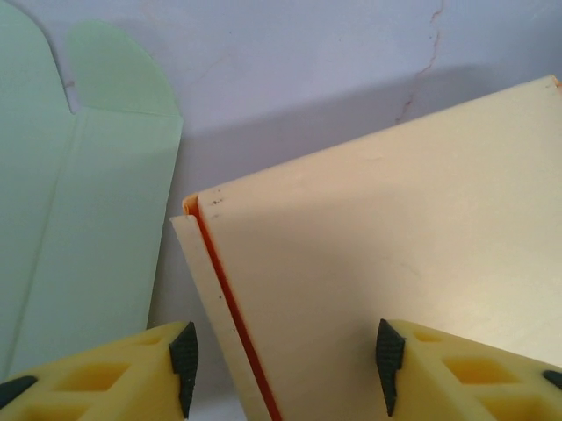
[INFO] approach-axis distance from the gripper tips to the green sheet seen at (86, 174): 4.9 cm.
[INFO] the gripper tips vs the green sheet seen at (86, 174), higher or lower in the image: Lower.
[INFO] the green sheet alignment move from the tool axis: 7.3 cm left, 2.9 cm up.
